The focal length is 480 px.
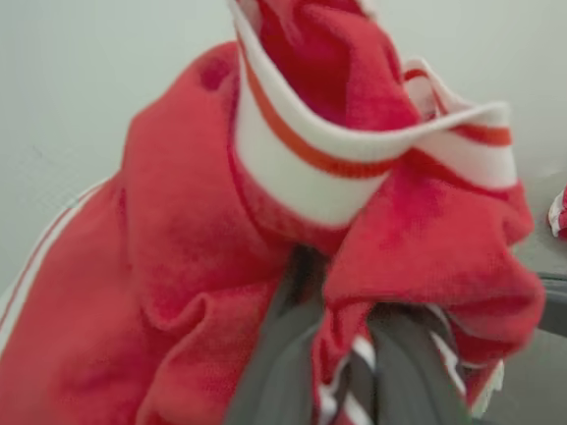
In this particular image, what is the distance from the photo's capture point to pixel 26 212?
59.5cm

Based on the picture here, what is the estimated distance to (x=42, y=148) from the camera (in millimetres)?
567

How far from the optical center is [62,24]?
0.515 m

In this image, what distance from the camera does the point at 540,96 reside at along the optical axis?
0.896 m

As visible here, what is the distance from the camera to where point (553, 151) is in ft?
3.284

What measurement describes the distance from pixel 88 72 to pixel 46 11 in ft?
0.235

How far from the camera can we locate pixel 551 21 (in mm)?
809

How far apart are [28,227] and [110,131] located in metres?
0.154

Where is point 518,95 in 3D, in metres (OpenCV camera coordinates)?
(0.447, -0.223, 0.865)

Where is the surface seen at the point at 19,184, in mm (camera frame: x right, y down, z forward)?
(-302, -33, 575)

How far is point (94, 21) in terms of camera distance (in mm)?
526

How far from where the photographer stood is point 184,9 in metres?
0.557

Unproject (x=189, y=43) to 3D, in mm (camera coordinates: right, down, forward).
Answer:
(-111, -202, 578)

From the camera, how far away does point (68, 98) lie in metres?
0.553
